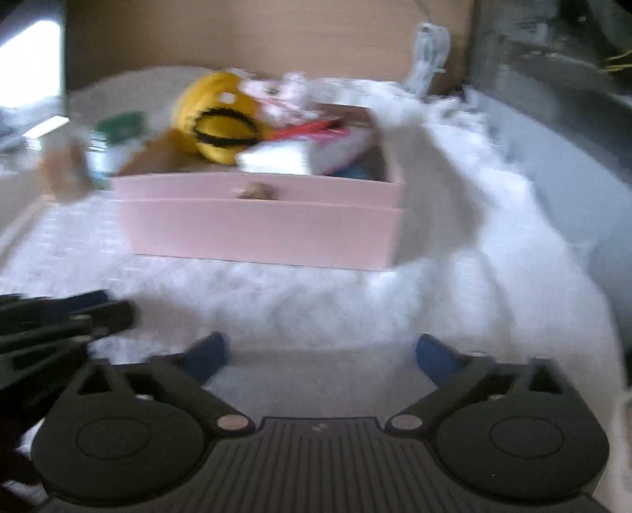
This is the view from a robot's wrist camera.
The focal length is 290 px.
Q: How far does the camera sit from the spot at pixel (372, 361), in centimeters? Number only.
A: 16.0
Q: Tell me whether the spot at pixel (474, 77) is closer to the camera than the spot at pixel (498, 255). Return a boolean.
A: False
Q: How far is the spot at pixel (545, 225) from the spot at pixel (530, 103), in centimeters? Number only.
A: 13.9
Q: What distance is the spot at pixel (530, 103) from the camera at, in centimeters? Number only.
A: 20.2
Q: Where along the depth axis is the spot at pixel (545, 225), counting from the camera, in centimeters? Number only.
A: 17.0
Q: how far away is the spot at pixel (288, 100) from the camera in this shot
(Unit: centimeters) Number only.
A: 21.3
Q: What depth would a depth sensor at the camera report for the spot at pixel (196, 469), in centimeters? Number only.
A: 4.0
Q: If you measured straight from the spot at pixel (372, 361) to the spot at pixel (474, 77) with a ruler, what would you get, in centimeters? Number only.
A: 35.9
